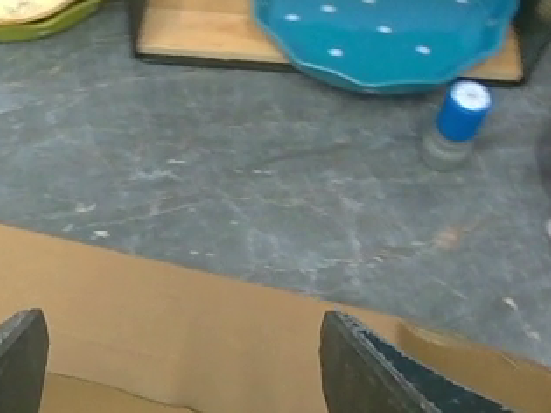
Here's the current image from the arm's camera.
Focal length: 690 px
The depth at the surface at (104, 25) is 22in.
Seen from the camera, the surface at (238, 207) lies at a depth of 18in.
Relative to the camera, the surface at (443, 51) sits at a depth of 20in.
The image puts the surface at (67, 216) at a depth of 18in.
Of the two, the surface at (378, 392) and the surface at (161, 123), the farther is the surface at (161, 123).
